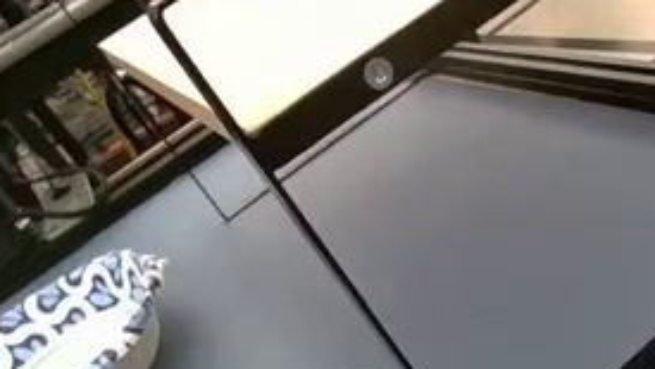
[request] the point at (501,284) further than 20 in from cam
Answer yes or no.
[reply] no
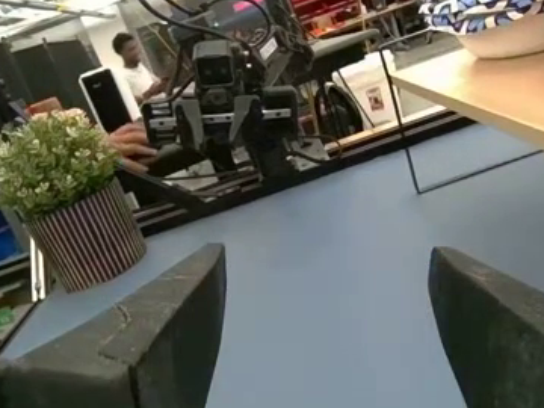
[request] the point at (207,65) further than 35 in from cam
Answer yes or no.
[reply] no
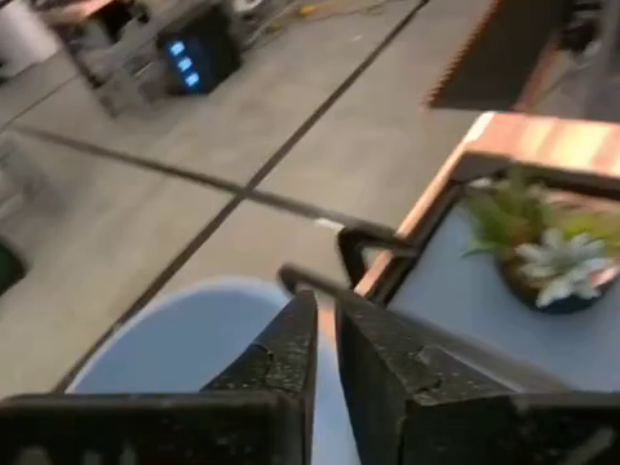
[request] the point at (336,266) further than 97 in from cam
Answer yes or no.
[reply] no
